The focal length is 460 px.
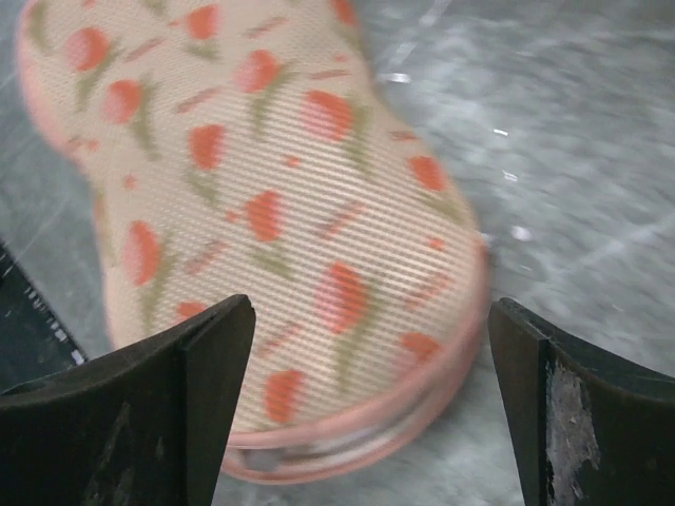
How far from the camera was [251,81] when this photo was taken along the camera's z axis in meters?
0.221

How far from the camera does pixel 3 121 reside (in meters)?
0.382

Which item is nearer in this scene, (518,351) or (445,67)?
(518,351)

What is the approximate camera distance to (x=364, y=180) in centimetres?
19.5

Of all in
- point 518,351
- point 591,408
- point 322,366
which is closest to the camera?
point 591,408

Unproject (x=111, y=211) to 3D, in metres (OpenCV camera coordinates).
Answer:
(-0.108, -0.020, 0.233)

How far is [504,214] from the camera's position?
0.726 ft

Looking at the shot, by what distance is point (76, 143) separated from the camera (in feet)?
0.790

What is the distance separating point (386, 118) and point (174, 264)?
0.119 meters

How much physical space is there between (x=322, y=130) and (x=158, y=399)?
14.2 cm

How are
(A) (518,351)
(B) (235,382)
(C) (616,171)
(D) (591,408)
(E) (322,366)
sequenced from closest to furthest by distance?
(D) (591,408) < (A) (518,351) < (B) (235,382) < (E) (322,366) < (C) (616,171)

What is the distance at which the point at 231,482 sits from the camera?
0.838 ft

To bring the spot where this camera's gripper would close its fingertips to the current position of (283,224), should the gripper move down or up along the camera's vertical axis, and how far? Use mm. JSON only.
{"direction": "up", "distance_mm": 31}

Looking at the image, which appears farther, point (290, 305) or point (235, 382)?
point (290, 305)

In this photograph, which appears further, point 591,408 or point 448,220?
point 448,220

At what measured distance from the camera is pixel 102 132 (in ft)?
0.773

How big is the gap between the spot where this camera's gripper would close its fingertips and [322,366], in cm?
4.7

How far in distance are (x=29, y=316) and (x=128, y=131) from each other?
180 mm

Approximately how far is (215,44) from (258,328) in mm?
145

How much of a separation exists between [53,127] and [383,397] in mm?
212

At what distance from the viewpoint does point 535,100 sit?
0.225m

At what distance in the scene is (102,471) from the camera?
0.249 feet

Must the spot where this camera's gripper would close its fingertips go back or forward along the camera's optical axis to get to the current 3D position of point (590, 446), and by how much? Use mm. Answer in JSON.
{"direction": "back", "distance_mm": 78}

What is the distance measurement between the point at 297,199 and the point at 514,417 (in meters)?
0.125

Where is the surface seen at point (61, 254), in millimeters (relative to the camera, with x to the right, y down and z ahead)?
(-187, 1, 333)

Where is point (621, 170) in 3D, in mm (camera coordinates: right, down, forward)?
(135, -40, 203)

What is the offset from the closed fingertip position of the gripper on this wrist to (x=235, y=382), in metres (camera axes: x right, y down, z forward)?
(-0.040, 0.019, -0.013)
